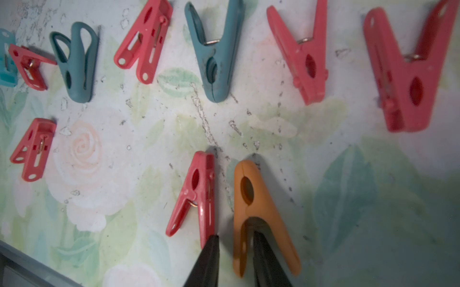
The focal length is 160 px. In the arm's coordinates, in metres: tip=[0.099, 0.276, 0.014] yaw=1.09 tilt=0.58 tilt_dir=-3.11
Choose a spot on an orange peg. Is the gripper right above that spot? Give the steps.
Orange peg: at (259, 211)
Spot straight below the gripper: (233, 240)
Offset right in the picture ≈ 0.017 m
Offset up in the picture ≈ 0.020 m
Picture right, in the arm's axes = (cos(yaw), sin(yaw)) = (cos(1.09), sin(1.09)) = (0.462, 0.887)
Picture up, in the arm's axes = (-sin(yaw), cos(yaw)) = (-0.887, 0.462)
Move = offset right · picture right + offset up · picture up = 0.017 · (0.462, 0.887) + 0.020 · (-0.887, 0.462) = (-0.010, 0.024) m
Goal = tip + move = (0.099, 0.276) + (-0.010, 0.024) = (0.089, 0.300) m
Length of the move = √((-0.010)² + 0.024²) = 0.026 m
Lined up (within 0.02 m)? 0.026 ≥ 0.02, so no
